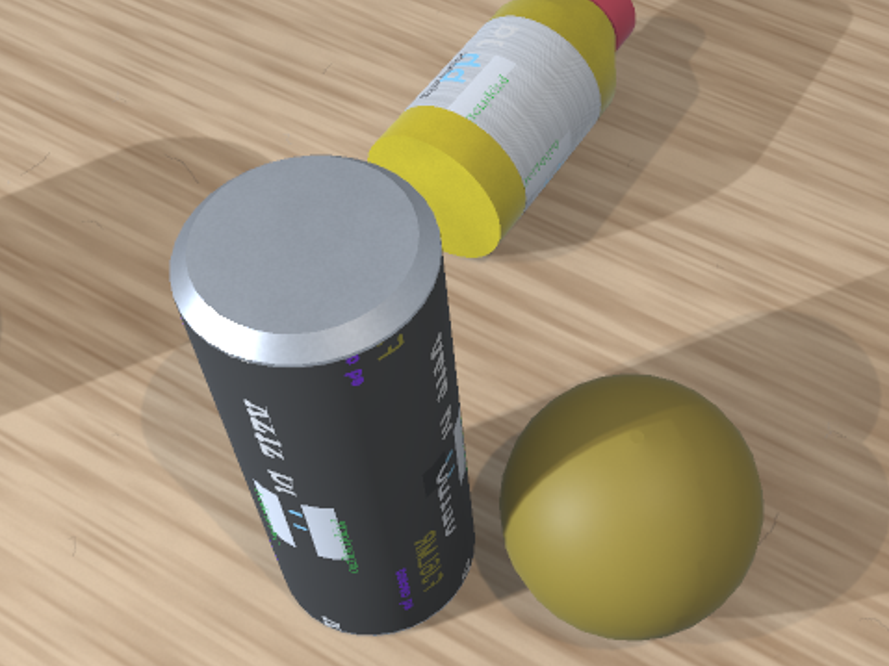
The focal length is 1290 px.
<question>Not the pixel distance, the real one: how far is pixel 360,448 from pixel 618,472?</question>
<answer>Around 0.064m</answer>
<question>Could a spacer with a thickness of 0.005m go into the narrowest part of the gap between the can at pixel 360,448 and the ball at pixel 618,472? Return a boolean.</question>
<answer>True</answer>
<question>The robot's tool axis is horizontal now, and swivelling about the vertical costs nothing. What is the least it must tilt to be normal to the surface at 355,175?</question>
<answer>Around 90 deg</answer>
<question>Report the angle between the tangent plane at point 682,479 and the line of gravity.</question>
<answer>Around 67 deg</answer>
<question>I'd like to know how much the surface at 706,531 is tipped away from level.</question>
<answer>Around 49 deg</answer>
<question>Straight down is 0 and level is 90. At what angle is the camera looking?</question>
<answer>Around 36 deg</answer>
